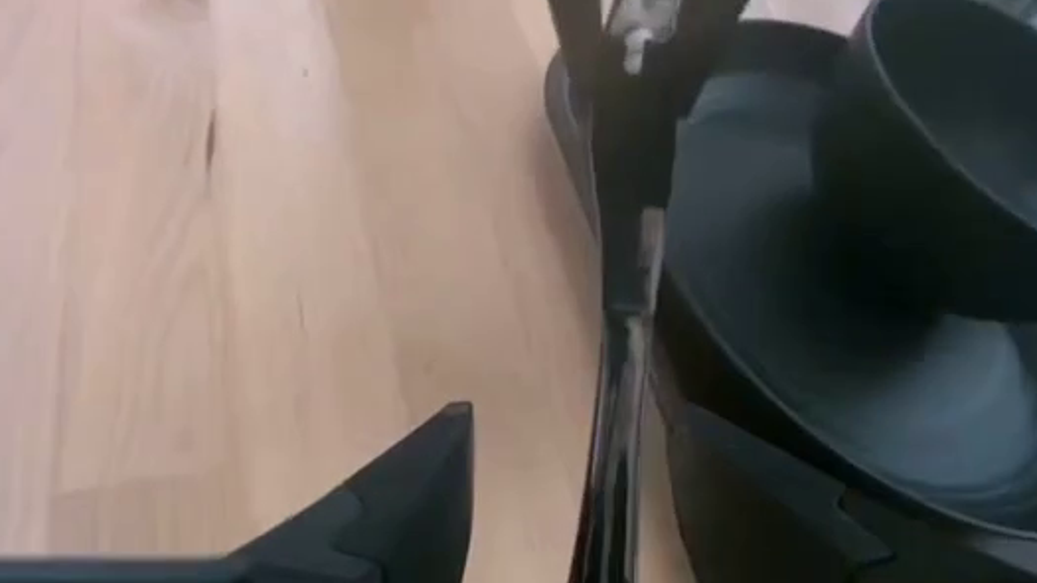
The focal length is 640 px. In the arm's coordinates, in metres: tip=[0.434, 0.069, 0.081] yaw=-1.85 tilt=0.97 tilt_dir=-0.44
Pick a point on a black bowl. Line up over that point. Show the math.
Black bowl: pixel (980, 139)
Where the gripper would land: (474, 575)
Error right in the picture ~ 0.213 m
Error up in the picture ~ 0.188 m
Picture right, in the arm's axes = (cos(yaw), sin(yaw)) = (cos(-1.85), sin(-1.85)) = (-0.276, -0.961)
Picture up, in the arm's axes = (-sin(yaw), cos(yaw)) = (0.961, -0.276)
Move = error right * picture right + error up * picture up = 0.213 * (-0.276, -0.961) + 0.188 * (0.961, -0.276) = (0.122, -0.257) m
New position = tip + move = (0.434, 0.069) + (0.122, -0.257) = (0.556, -0.188) m
Length of the move = sqrt(0.122**2 + (-0.257)**2) = 0.284 m
Lined up before the move (within 0.02 m)? 0.284 >= 0.02, so no
